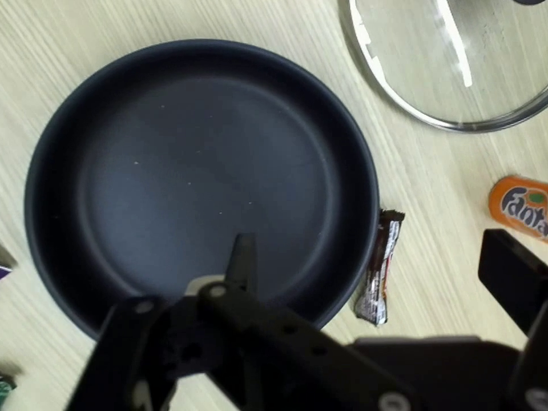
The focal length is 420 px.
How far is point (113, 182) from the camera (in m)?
0.365
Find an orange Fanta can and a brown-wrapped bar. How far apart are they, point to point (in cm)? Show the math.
Orange Fanta can: pixel (526, 208), depth: about 40.2 cm
Brown-wrapped bar: pixel (379, 274), depth: about 42.1 cm
Difference across the image: about 15.3 cm
Depth difference = 42.1 - 40.2 = 1.9 cm
Straight-line distance = sqrt(difference across the image^2 + depth difference^2) = sqrt(15.3^2 + 1.9^2) = 15.4 cm
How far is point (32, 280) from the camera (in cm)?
37.4
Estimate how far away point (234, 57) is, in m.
0.321
